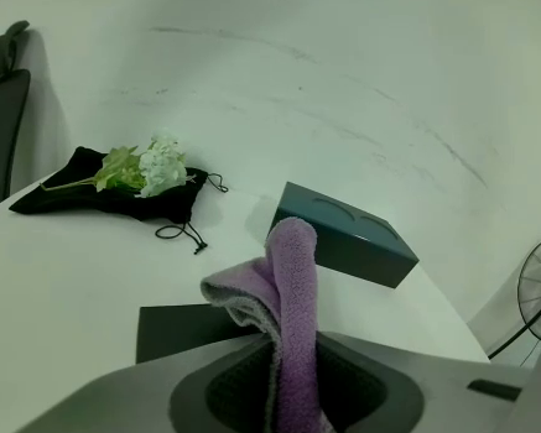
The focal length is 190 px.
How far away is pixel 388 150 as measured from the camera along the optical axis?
0.397 metres

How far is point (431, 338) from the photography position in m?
0.185

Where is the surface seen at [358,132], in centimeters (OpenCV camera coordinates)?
(19.2, -19.3, 38.3)

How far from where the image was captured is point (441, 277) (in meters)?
0.614

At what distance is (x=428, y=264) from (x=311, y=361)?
0.789m

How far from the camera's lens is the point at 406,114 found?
0.356 metres

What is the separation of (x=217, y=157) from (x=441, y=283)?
1.038 meters

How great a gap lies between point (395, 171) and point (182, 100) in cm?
51.5

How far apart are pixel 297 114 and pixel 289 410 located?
1.429ft

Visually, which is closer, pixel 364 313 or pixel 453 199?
pixel 364 313

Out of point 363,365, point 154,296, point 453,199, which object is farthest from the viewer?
point 453,199

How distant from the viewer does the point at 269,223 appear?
1.146 ft

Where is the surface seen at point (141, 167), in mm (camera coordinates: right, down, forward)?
(-184, -74, 245)

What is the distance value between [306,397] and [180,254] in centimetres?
20.4

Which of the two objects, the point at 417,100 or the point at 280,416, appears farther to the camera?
the point at 417,100

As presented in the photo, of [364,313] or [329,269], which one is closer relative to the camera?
[364,313]

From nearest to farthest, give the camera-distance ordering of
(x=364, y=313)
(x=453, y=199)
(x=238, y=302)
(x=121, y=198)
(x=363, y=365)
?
(x=363, y=365) → (x=238, y=302) → (x=364, y=313) → (x=121, y=198) → (x=453, y=199)

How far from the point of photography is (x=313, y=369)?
7.3 cm

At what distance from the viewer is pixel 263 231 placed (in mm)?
316

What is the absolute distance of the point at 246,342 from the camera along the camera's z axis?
8.3 cm

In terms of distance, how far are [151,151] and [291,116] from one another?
267 millimetres

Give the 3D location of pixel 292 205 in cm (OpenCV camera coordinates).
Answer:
(3.1, -1.5, 26.6)

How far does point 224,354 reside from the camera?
2.73 inches
